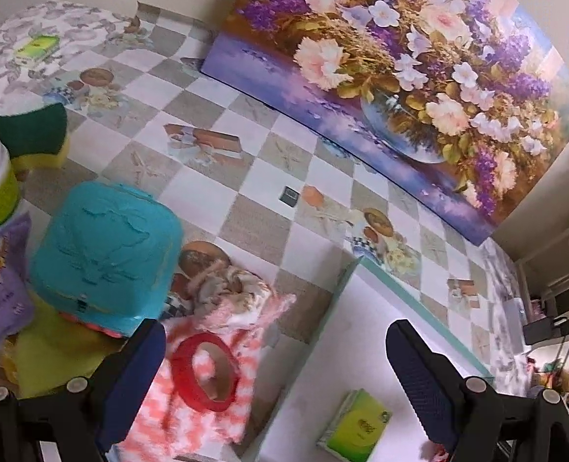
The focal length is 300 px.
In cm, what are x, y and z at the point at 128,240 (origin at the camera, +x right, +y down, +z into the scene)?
(-8.4, 0.5, 14.7)

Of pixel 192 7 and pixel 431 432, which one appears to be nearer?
pixel 431 432

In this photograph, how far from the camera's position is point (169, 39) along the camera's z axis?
1.295 feet

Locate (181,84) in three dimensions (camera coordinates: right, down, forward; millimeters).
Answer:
(-140, -204, 364)

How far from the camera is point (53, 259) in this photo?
4.87 inches

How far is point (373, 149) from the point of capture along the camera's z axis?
1.428ft

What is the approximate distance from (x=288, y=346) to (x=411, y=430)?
0.178m

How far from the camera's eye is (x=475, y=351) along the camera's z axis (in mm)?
367

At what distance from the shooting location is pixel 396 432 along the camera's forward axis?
24.6 cm

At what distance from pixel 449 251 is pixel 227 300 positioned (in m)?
0.413

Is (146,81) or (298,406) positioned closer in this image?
(298,406)

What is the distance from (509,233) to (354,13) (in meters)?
0.592

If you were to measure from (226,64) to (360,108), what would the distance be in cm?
20.3

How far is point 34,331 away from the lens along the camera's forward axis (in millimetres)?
137

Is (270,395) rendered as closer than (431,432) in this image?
No

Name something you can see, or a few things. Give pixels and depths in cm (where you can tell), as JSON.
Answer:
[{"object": "large flower painting", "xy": [398, 100], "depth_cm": 38.6}, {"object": "yellow-green label", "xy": [2, 203]}, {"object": "checked tablecloth", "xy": [226, 178], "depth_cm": 31.4}]

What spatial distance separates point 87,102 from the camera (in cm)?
28.1

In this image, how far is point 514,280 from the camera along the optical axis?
0.555 metres
